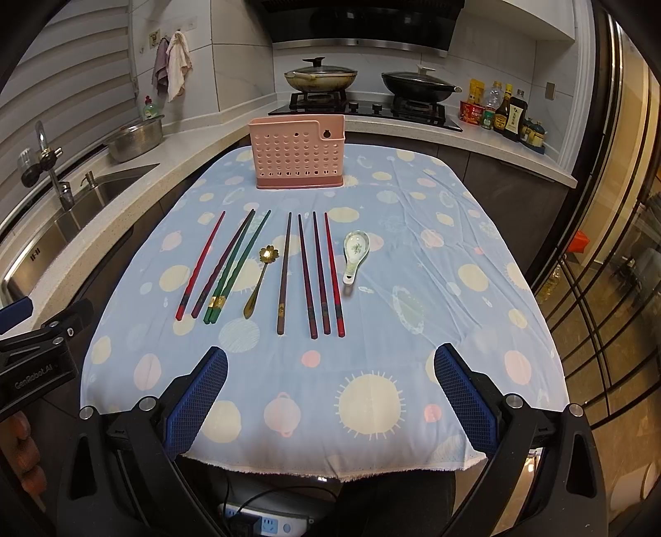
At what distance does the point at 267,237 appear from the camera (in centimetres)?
39.1

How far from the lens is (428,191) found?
20.17 inches

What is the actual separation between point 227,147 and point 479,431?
862 millimetres

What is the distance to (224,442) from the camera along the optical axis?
0.19 metres

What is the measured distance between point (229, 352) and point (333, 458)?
0.15 meters

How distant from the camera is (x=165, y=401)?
0.07 meters

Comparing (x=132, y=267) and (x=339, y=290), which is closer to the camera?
(x=339, y=290)

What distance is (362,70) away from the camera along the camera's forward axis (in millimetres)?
1001

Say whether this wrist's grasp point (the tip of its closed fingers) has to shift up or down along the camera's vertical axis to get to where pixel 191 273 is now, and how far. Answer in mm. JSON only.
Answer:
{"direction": "up", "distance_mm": 43}

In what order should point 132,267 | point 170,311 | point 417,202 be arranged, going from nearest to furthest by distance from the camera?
point 170,311 → point 132,267 → point 417,202

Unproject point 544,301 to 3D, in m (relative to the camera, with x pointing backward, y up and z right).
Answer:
(-1.029, -0.131, 1.147)

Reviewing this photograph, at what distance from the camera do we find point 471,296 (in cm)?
31.5

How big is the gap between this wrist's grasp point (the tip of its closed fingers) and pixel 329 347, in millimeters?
142

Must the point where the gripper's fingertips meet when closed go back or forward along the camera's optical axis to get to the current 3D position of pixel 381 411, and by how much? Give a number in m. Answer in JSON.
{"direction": "forward", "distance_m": 0.088}

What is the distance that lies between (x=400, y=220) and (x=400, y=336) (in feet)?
0.75

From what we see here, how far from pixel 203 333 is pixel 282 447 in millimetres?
160

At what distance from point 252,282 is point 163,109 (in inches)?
41.19

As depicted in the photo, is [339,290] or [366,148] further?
[366,148]

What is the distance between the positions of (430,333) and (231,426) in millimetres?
236

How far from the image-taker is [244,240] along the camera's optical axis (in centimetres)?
38.7

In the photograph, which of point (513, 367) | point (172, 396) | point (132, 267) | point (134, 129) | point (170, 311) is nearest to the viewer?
point (172, 396)

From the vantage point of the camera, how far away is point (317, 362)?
25.4 cm

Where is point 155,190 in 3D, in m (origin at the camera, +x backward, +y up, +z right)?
(-0.445, 0.194, -0.393)

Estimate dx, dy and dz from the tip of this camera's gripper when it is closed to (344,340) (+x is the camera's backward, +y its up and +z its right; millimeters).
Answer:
(-143, -31, 12)

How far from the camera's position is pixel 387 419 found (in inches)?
8.31

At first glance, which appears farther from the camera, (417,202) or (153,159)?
(153,159)

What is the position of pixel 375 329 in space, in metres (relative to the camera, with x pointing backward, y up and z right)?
(-0.282, -0.058, 0.048)
